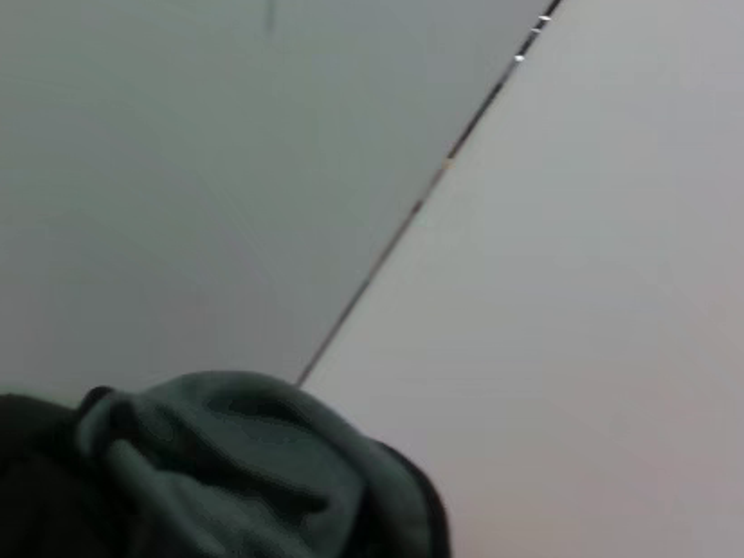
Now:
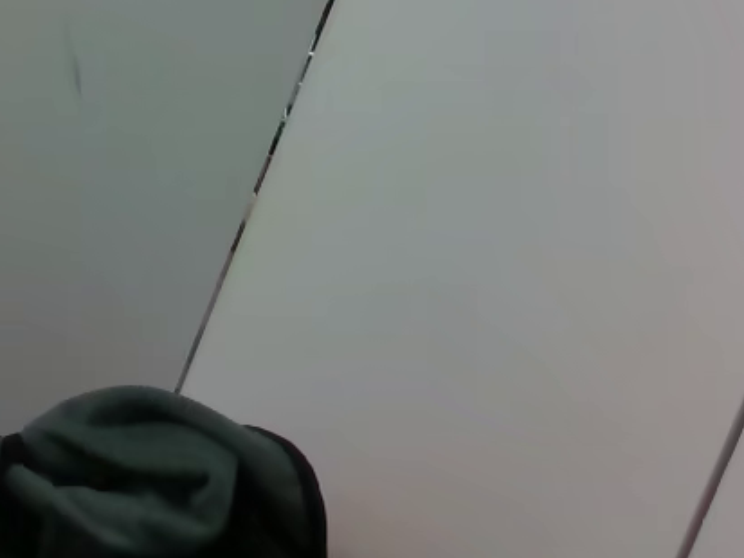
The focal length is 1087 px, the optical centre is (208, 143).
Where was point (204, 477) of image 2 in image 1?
[323, 501]
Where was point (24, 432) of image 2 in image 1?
[137, 400]
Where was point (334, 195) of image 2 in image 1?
[530, 196]
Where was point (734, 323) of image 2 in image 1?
out of view
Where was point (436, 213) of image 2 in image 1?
[653, 248]
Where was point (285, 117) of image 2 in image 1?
[492, 94]
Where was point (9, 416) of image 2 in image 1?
[132, 355]
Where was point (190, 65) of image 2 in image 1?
[393, 19]
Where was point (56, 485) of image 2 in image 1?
[160, 468]
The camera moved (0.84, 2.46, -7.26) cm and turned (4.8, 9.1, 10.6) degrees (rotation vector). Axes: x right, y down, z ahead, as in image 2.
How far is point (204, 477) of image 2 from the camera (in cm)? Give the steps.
In image 1: (323, 501)
Lens distortion: small
Without the rotation = (323, 501) rotated by (-4.8, -9.1, -10.6) degrees = (225, 589)
Disparity in y = 589 - 477 = 112 px
Pixels from centre = 589 - 143 = 446 px
Depth = (focal length × move down - pixels from centre × move ahead) / disparity = (1087 × 2.46 - 446 × (-7.26)) / 112 = (2674.02 - (-3237.96)) / 112 = 5911.98 / 112 = 52.8 cm
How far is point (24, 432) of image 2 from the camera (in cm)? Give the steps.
In image 1: (137, 400)
Lens distortion: small
Without the rotation = (137, 400) rotated by (-4.8, -9.1, -10.6) degrees = (17, 530)
Disparity in y = 530 - 432 = 98 px
Pixels from centre = 530 - 143 = 387 px
Depth = (focal length × move down - pixels from centre × move ahead) / disparity = (1087 × 2.46 - 387 × (-7.26)) / 98 = (2674.02 - (-2809.62)) / 98 = 5483.64 / 98 = 56.0 cm
